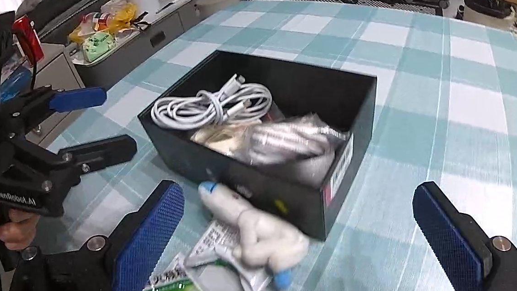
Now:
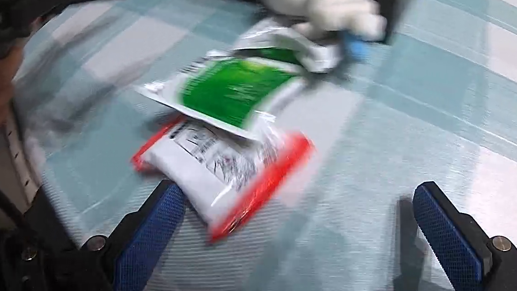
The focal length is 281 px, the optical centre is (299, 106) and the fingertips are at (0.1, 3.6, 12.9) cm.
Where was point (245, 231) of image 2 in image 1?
out of view
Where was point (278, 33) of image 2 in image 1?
[218, 253]
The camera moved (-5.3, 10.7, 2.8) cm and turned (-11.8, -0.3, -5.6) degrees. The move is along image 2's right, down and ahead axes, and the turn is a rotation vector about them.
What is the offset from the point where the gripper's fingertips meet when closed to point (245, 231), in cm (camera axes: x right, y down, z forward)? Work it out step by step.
Match in image 1: out of view, so can't triangulate
Depth by eye ≈ 11.4 cm
Right of the camera ≈ -2.4 cm
Down from the camera ≈ 5.5 cm
Offset = (right, down, depth) - fingertips = (-2.4, 5.5, 11.4) - (0.1, 3.6, 12.9) = (-2.5, 1.9, -1.5) cm
If I closed now, would that point be between the fingertips? maybe
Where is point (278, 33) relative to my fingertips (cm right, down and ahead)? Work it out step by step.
Match in image 1: (218, 253)
Lens distortion: too large to triangulate
Depth by eye ≈ 16.7 cm
Right of the camera ≈ -1.3 cm
Down from the camera ≈ -4.5 cm
Offset = (right, down, depth) - fingertips = (-1.3, -4.5, 16.7) - (0.1, 3.6, 12.9) = (-1.4, -8.1, 3.8) cm
If I closed now, would that point be between the fingertips? no
